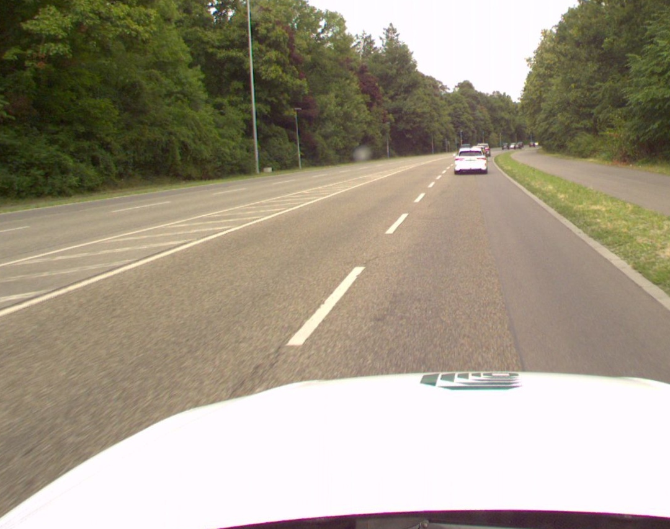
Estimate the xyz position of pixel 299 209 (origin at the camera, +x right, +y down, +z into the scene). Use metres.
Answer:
(-0.80, -1.43, 15.95)

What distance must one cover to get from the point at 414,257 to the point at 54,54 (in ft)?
68.4

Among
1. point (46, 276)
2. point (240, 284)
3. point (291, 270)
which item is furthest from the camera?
point (46, 276)

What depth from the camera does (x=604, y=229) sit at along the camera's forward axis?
9699 mm

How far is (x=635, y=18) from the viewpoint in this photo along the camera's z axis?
130 feet

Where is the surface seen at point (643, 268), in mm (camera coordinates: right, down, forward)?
(3618, 101, 6652)

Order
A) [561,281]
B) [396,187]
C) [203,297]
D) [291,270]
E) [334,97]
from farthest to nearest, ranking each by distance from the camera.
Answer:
[334,97] → [396,187] → [291,270] → [203,297] → [561,281]

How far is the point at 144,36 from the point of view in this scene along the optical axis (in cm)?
2589

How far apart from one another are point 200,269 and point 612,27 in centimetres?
3881

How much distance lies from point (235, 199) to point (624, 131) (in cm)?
1918

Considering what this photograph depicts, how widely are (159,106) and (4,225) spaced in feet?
72.6

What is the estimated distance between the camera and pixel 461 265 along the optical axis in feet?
24.9

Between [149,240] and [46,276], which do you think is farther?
[149,240]

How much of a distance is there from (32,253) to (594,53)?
136 feet

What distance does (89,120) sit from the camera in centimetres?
3107

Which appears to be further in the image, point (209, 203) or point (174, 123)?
point (174, 123)

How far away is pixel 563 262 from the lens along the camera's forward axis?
7.47 m

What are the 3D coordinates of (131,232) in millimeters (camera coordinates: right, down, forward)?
(-3802, -709, 12872)

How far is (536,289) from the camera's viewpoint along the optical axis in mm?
6098

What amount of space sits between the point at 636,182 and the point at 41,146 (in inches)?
929

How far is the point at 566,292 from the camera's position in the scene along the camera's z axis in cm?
600

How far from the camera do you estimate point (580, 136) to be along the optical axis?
144 feet

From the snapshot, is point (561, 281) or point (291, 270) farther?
point (291, 270)
